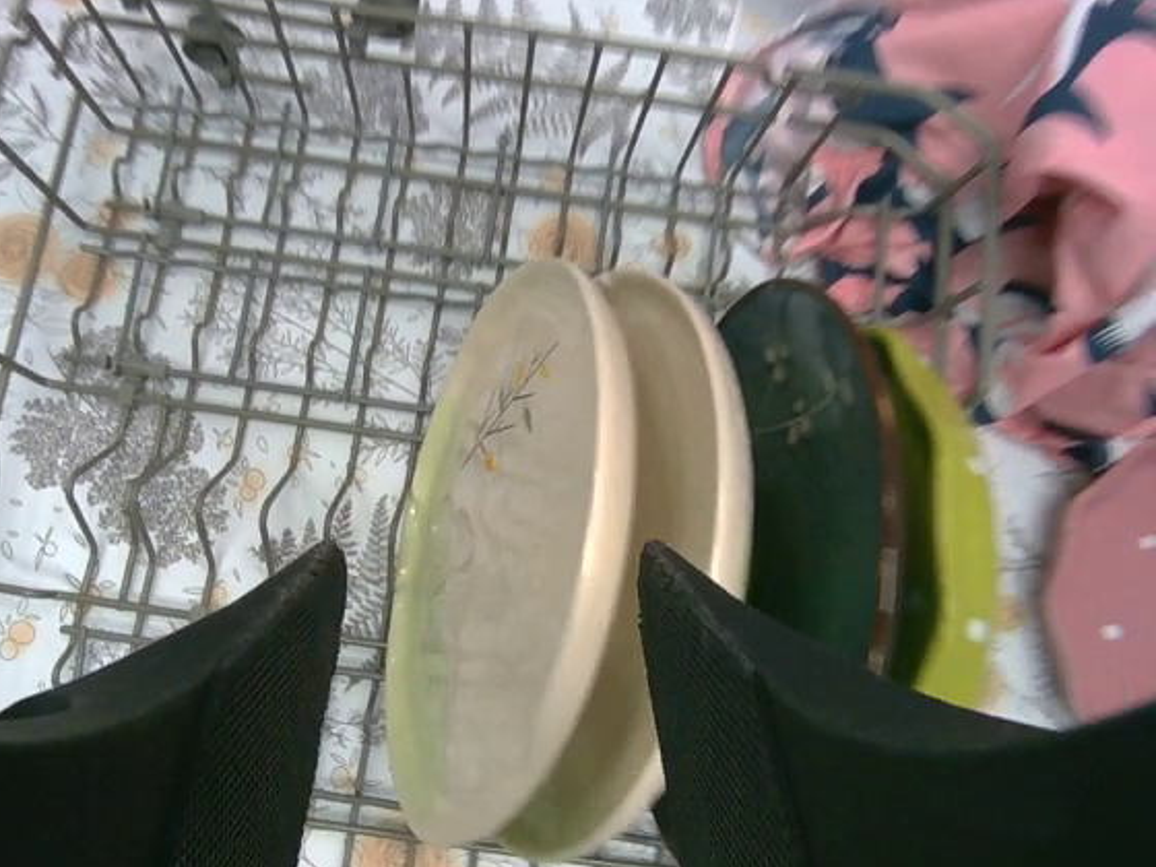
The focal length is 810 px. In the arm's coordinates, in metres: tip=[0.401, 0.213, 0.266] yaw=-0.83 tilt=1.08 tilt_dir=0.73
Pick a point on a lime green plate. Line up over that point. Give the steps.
Lime green plate: at (952, 568)
Where the gripper would land: (484, 587)
Error right in the image: about 0.124 m
Error up in the image: about 0.002 m
Image right, in the arm's axes = (cos(yaw), sin(yaw)) = (cos(-0.83), sin(-0.83)) = (0.675, -0.738)
Image up, in the arm's axes = (-sin(yaw), cos(yaw)) = (0.738, 0.675)
Move = error right * image right + error up * image up = 0.124 * (0.675, -0.738) + 0.002 * (0.738, 0.675) = (0.085, -0.090) m
New position = tip + move = (0.401, 0.213) + (0.085, -0.090) = (0.486, 0.123) m
Distance to move = sqrt(0.085^2 + (-0.090)^2) = 0.124 m
Lined up to begin with (within 0.02 m)? 0.124 >= 0.02, so no
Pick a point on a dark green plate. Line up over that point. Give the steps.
Dark green plate: at (828, 459)
Where the gripper would land: (484, 587)
Error right in the image: about 0.107 m
Error up in the image: about 0.039 m
Image right, in the arm's axes = (cos(yaw), sin(yaw)) = (cos(-0.83), sin(-0.83)) = (0.675, -0.738)
Image up, in the arm's axes = (-sin(yaw), cos(yaw)) = (0.738, 0.675)
Move = error right * image right + error up * image up = 0.107 * (0.675, -0.738) + 0.039 * (0.738, 0.675) = (0.101, -0.053) m
New position = tip + move = (0.401, 0.213) + (0.101, -0.053) = (0.502, 0.160) m
Distance to move = sqrt(0.101^2 + (-0.053)^2) = 0.114 m
Lined up to begin with (within 0.02 m)? 0.114 >= 0.02, so no
